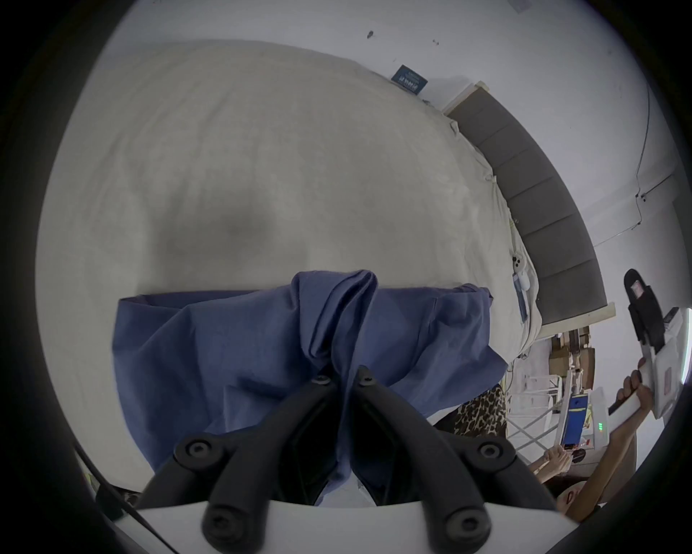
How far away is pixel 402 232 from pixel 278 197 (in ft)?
0.57

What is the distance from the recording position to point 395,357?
17.9 centimetres

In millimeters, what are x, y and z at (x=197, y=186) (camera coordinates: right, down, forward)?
(-154, -94, 160)

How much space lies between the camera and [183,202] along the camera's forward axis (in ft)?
0.49

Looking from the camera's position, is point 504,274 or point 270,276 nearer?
point 270,276

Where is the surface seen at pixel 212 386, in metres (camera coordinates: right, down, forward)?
(-0.102, 0.083, 0.120)

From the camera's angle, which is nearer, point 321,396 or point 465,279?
point 321,396

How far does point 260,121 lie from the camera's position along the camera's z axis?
0.718 ft

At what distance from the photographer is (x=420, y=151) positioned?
401mm

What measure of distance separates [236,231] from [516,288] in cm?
69.3

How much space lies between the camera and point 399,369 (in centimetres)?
17.8

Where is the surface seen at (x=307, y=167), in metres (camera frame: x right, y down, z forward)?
(-0.049, -0.140, 0.234)

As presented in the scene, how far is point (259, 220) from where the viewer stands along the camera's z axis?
0.19m

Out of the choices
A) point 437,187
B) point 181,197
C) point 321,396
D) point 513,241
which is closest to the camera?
point 321,396

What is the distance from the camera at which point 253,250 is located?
0.18m

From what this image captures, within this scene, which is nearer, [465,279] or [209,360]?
[209,360]

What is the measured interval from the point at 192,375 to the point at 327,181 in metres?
0.25

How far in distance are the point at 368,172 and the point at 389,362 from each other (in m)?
0.27

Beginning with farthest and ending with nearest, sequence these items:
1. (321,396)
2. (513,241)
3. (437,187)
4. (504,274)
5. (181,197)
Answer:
(513,241) > (504,274) > (437,187) > (181,197) > (321,396)

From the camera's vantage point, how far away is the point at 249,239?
17.7cm

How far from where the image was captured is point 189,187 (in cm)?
15.5

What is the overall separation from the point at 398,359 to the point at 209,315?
168 millimetres

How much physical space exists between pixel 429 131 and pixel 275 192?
0.57 meters
